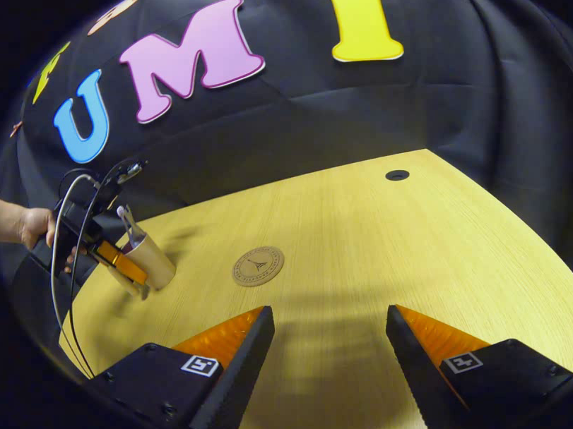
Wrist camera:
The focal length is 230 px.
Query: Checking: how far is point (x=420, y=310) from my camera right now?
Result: ~185 mm
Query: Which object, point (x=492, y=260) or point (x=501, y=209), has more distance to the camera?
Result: Point (x=501, y=209)
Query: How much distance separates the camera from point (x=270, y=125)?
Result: ~513 mm
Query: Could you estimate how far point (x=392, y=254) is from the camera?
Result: ~272 mm
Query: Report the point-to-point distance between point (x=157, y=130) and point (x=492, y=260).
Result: ~755 mm
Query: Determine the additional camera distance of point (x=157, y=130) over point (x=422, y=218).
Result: ~201 mm
